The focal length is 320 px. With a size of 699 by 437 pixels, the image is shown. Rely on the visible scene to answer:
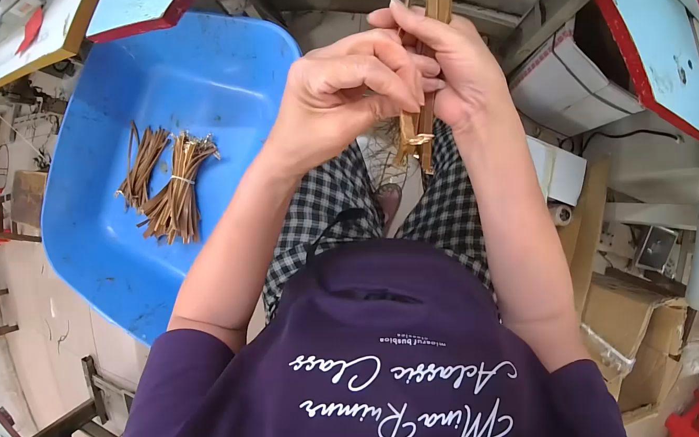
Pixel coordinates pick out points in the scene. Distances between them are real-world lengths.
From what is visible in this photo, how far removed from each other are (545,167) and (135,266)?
98.9cm

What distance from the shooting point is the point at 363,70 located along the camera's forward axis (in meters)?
0.167

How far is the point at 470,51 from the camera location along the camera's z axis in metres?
0.185

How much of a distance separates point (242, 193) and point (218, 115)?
440 millimetres

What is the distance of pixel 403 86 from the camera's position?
0.584ft

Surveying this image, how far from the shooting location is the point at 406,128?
19.0cm

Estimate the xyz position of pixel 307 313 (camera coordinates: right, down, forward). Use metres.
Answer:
(-0.039, 0.089, 0.290)

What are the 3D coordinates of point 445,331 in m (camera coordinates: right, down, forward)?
(0.080, 0.093, 0.246)

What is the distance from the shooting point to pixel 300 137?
0.196 m

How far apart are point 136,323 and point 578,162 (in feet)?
3.623

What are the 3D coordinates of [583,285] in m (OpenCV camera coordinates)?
(0.575, 0.158, 0.622)

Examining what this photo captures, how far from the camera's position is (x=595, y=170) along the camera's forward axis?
2.185ft

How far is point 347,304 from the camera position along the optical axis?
304 millimetres

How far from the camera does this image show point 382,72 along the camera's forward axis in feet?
0.560

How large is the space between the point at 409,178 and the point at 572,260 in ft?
1.843

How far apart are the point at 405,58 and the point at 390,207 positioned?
78.0 centimetres

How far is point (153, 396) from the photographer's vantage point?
0.570 ft

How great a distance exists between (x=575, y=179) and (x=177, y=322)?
0.907 metres
